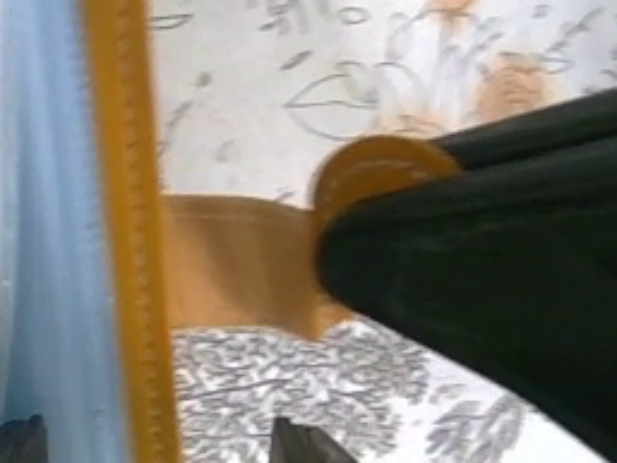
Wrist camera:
<question>What's the distance between the spot at pixel (210, 337) and the spot at pixel (565, 269) in cm? Roughly is fine. Tell me briefly.</question>
<answer>Around 11 cm.</answer>
<question>What's the distance between the spot at pixel (366, 313) and the spot at pixel (464, 44) in cm? Roughly is fine. Tell me briefly.</question>
<answer>Around 13 cm.</answer>
<question>What's the distance between the spot at pixel (356, 224) and the spot at pixel (169, 121) in cm? Roughly is fine. Tell me briefly.</question>
<answer>Around 8 cm.</answer>
<question>Which object lies further away from the lens, the spot at pixel (356, 224) or the spot at pixel (210, 337)? Answer in a sentence.</question>
<answer>The spot at pixel (210, 337) is deeper.</answer>
<question>Looking at this photo, what's the depth of the spot at pixel (464, 44) in cm? Roughly is fine. Answer in a sentence.</question>
<answer>That's 25 cm.</answer>
<question>camera distance: the spot at pixel (366, 313) less than the spot at pixel (169, 121)?</question>
<answer>yes</answer>
<question>Is the spot at pixel (565, 269) more distant from the camera than 21 cm?</question>
<answer>no</answer>
